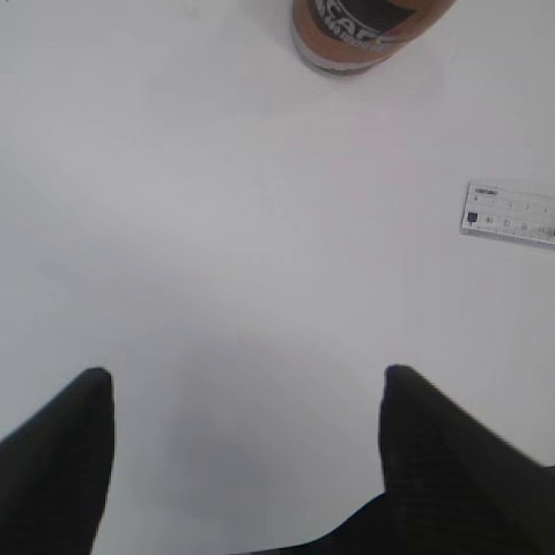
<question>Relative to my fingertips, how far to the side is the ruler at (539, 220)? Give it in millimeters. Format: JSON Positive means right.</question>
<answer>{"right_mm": 166}</answer>
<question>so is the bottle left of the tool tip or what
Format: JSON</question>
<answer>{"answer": false}</answer>
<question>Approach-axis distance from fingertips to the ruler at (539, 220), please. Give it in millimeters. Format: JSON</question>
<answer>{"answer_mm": 208}</answer>
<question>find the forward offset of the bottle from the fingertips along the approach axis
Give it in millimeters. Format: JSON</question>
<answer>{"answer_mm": 163}</answer>
